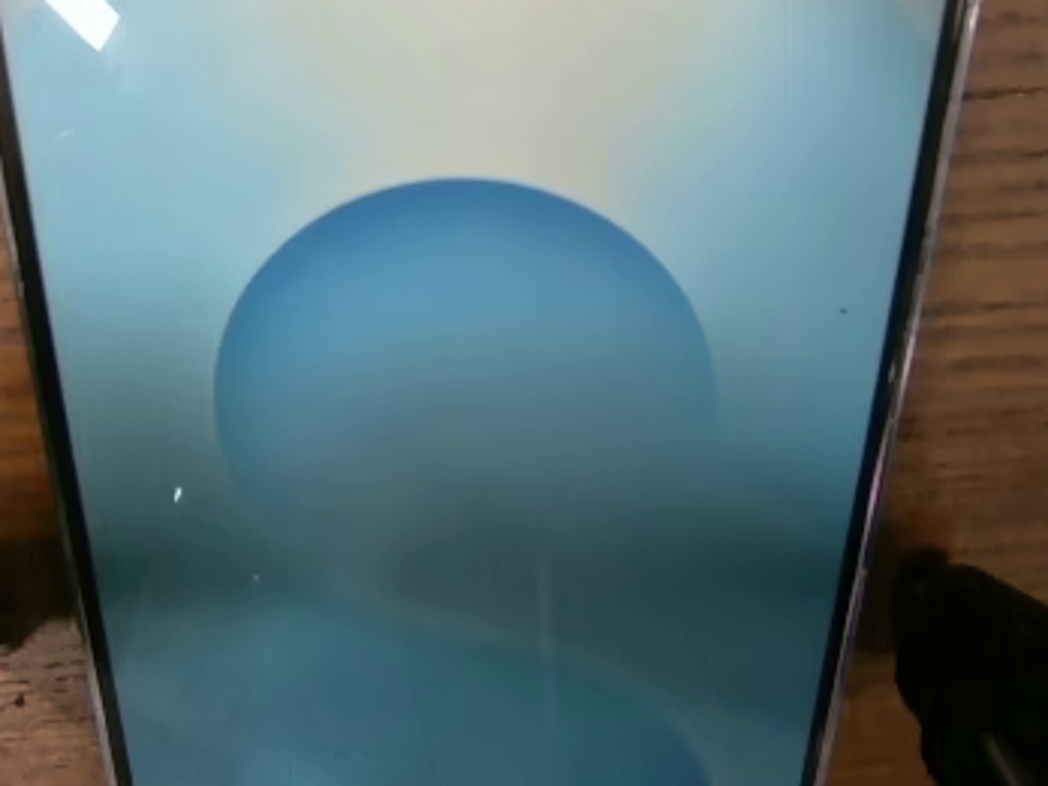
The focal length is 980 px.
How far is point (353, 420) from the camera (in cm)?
8.0
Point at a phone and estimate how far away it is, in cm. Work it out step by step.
Position in the image: (474, 67)
Edge pixels: (22, 296), (917, 296)
Apparent size = 917 − 22 = 895 px
Actual size ≈ 7.0 cm
Depth = focal length × actual size ÷ apparent size = 980 × 7.0 ÷ 895 = 7.7 cm
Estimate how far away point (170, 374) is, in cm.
7.9
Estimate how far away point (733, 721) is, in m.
0.092
